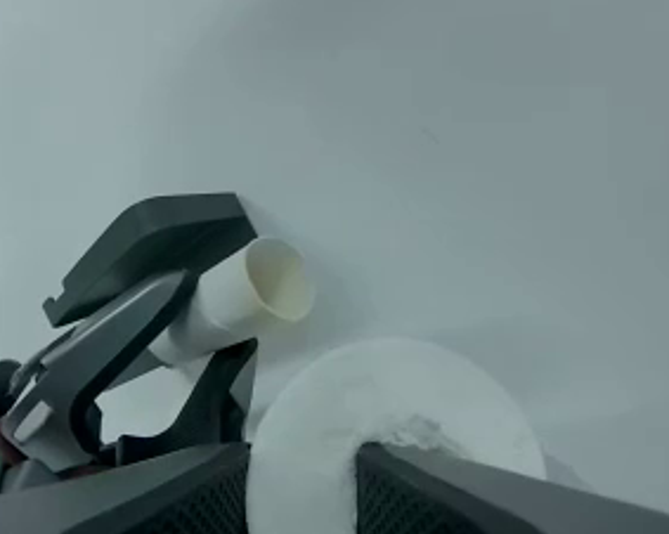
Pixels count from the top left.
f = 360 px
Input: what is the distance from camera to the surface at <178, 190> minus the distance to the surface at <119, 315>
A. 27.9 cm
B. 13.1 cm
Output: B. 13.1 cm
Input: The surface at <615, 282> — depth?
A. 18.4 cm
B. 9.4 cm
Output: A. 18.4 cm
Input: distance camera the surface at <98, 296>
A. 15.5 cm
B. 23.8 cm
Output: B. 23.8 cm
Input: please estimate depth for the surface at <367, 202>
A. 216.7 cm
B. 22.4 cm
C. 101.7 cm
D. 47.8 cm
Output: B. 22.4 cm
Input: Depth reading at the surface at <582, 83>?
A. 23.6 cm
B. 16.9 cm
Output: B. 16.9 cm
Input: From this vantage point, how far off is the surface at <369, 284>?
A. 23.5 cm
B. 40.6 cm
C. 70.2 cm
D. 13.6 cm
Output: A. 23.5 cm
Input: Using depth, how far is the surface at <98, 296> from the surface at <119, 315>?
A. 7.1 cm
B. 12.9 cm
Output: B. 12.9 cm
Input: Estimate, in the real 3D scene, the distance from the surface at <615, 282> to the surface at <582, 83>.
A. 4.3 cm
B. 11.5 cm
C. 7.1 cm
Output: B. 11.5 cm
